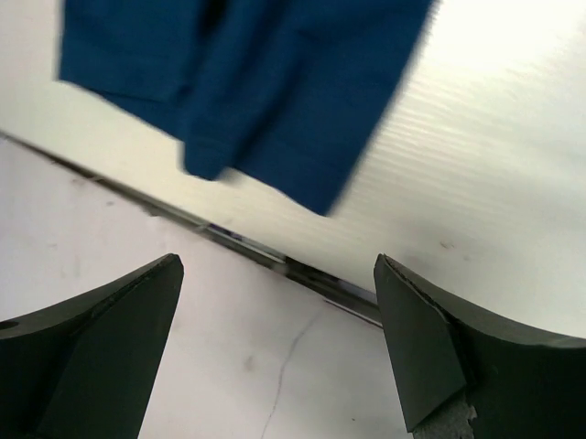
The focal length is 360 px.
How far does the arm still need to advance before the fingertips are even with the cloth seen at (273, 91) in inches?
=> Still 3.3 inches.
